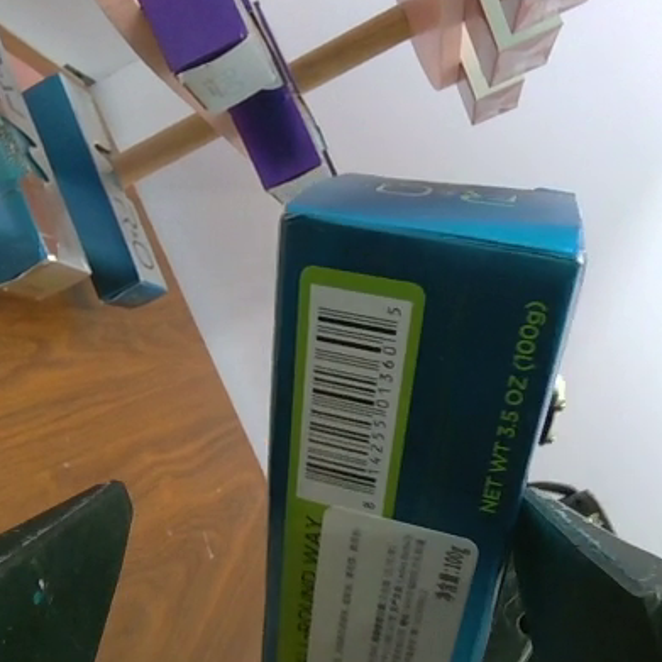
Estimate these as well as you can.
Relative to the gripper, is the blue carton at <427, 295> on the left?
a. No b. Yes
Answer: a
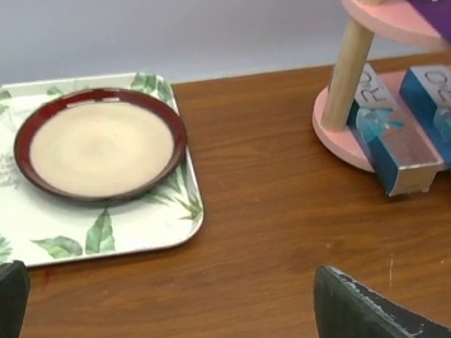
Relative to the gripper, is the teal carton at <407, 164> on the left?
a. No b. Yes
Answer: a
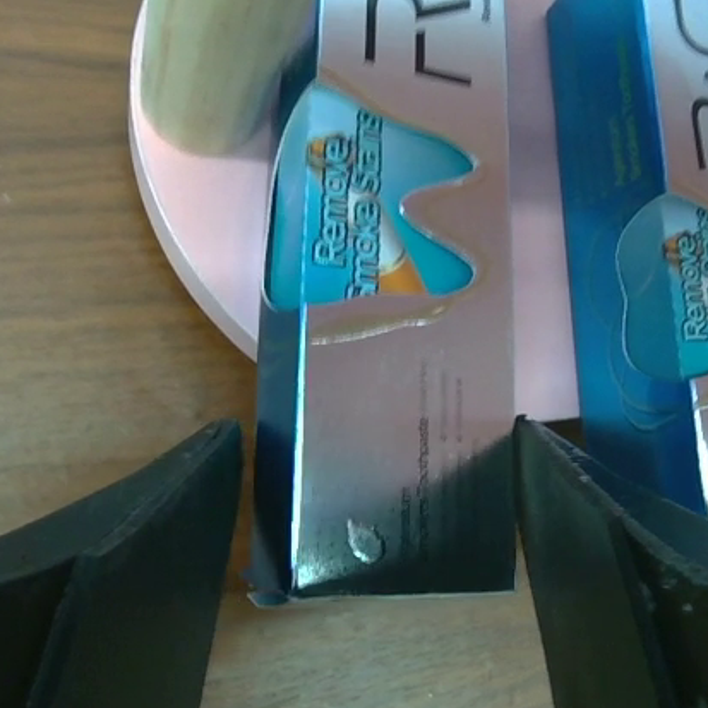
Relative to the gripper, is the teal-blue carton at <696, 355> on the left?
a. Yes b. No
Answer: b
